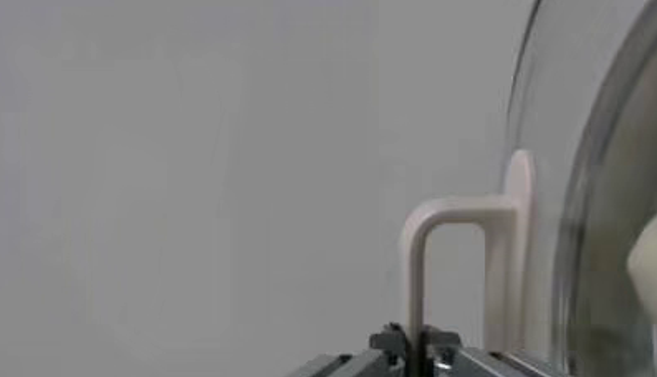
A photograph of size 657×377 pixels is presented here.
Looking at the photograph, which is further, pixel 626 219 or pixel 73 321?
pixel 73 321

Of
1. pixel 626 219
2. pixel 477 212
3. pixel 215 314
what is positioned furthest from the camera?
pixel 215 314

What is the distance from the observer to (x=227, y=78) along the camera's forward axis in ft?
1.786

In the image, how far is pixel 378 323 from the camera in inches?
20.84

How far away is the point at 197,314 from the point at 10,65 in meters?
0.312

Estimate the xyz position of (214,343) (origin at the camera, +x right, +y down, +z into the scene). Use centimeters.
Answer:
(-11.3, 15.5, 55.1)

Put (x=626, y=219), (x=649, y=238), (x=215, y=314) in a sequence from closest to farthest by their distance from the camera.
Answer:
(x=649, y=238)
(x=626, y=219)
(x=215, y=314)

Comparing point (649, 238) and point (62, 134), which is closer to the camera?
point (649, 238)

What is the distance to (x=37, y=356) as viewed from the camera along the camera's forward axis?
0.584 meters

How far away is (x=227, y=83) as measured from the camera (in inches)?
21.44

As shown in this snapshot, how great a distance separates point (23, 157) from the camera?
580mm

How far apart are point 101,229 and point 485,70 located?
41.2cm

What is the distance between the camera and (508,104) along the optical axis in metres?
0.512

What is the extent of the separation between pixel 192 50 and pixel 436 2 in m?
0.240

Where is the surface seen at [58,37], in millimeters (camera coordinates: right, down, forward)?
(-265, -149, 571)

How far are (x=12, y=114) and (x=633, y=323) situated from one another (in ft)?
1.952

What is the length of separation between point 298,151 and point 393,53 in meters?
0.130

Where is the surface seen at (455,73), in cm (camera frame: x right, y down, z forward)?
(12.3, -11.0, 51.7)

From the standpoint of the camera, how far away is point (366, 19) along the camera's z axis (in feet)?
1.722

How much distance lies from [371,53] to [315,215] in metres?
0.165

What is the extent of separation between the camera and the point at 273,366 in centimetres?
54.3

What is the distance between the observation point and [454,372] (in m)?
0.195

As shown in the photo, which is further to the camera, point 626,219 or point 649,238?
point 626,219
